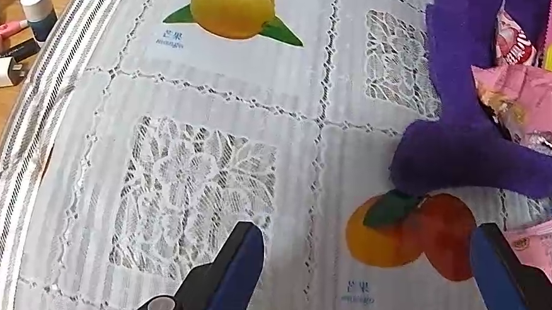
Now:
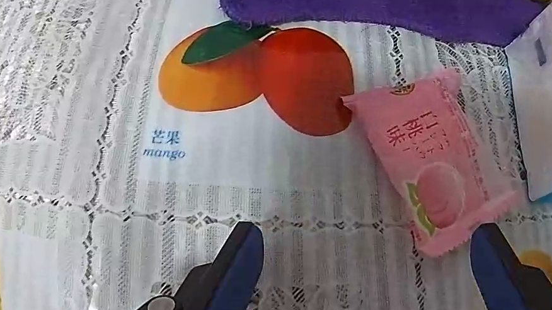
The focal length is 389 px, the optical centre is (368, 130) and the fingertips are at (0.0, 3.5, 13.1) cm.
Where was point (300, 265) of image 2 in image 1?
out of view
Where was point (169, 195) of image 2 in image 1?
out of view
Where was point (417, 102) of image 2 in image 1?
[529, 256]
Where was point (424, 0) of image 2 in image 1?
[532, 179]
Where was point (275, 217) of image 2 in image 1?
out of view
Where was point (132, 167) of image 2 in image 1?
out of view
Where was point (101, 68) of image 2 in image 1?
[294, 226]
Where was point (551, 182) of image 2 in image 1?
out of view
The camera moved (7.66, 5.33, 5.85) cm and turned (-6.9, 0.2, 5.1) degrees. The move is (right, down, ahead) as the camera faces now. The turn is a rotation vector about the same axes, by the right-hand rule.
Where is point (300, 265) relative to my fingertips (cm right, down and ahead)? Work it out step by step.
Match in image 1: out of view, so can't triangulate
Depth by eye ≈ 13.1 cm
Right of the camera ≈ -2.4 cm
Down from the camera ≈ 4.8 cm
Offset = (right, down, depth) - fingertips = (-2.4, 4.8, 13.1) - (0.0, 3.5, 13.1) = (-2.4, 1.3, 0.0) cm
Between the fingers? maybe
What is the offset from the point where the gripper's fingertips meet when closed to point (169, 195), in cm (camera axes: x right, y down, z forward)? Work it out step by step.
Match in image 1: out of view, so can't triangulate
Depth by eye ≈ 12.5 cm
Right of the camera ≈ -7.1 cm
Down from the camera ≈ 2.3 cm
Offset = (right, down, depth) - fingertips = (-7.1, 2.3, 12.5) - (0.0, 3.5, 13.1) = (-7.1, -1.2, -0.6) cm
Between the fingers? no
